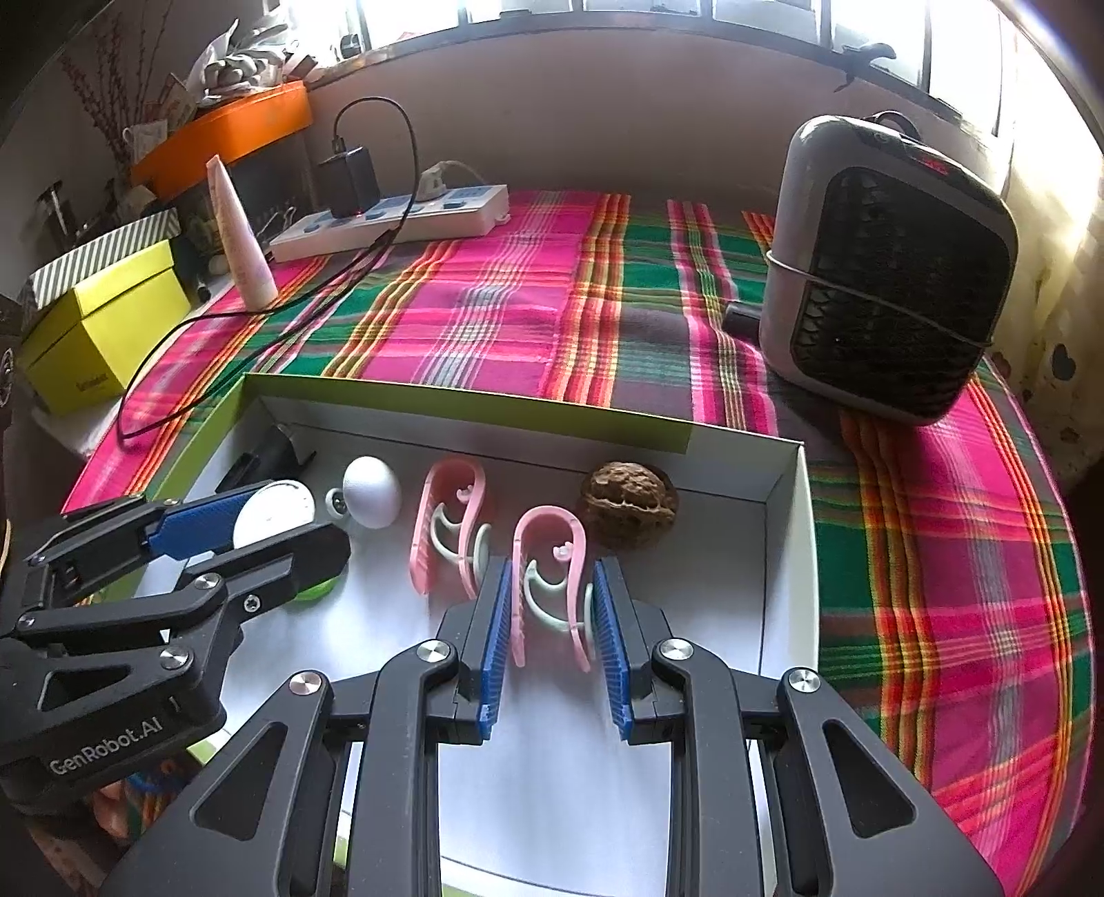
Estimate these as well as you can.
Using a camera frame where z increases straight out from the lens, is the z value of the white power strip larger than that of the walnut?
Answer:
yes
Dragging both straight at the camera, does the white power strip reach it before the walnut?
Answer:
no
